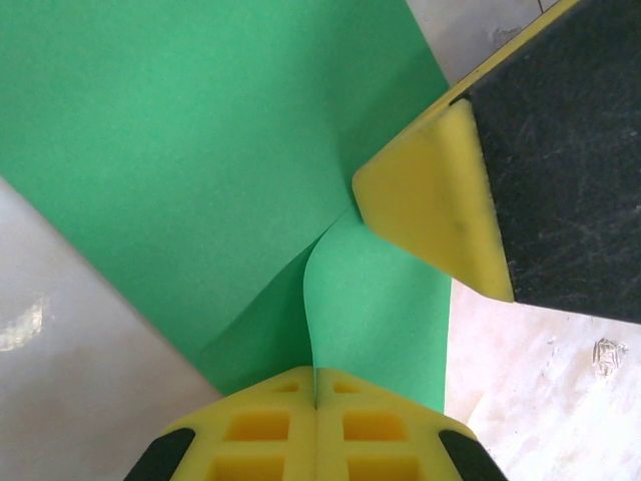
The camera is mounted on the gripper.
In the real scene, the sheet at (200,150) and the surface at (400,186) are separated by 0.041 m, point to point.
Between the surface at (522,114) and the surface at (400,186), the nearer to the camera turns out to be the surface at (522,114).
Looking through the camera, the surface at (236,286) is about 0.086 m away.
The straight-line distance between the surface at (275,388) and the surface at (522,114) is 0.064 m.
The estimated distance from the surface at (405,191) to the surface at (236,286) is 0.041 m.
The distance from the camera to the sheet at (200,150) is 0.082 m.
